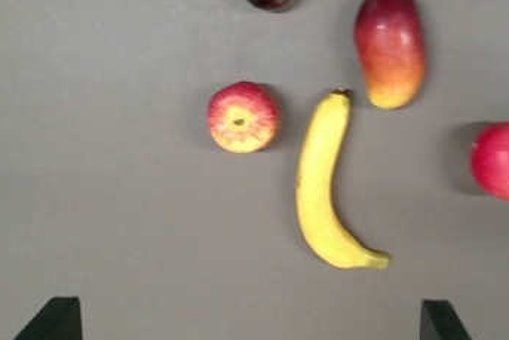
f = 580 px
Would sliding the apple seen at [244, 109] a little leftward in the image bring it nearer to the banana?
No.

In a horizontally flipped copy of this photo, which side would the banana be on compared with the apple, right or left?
Left.

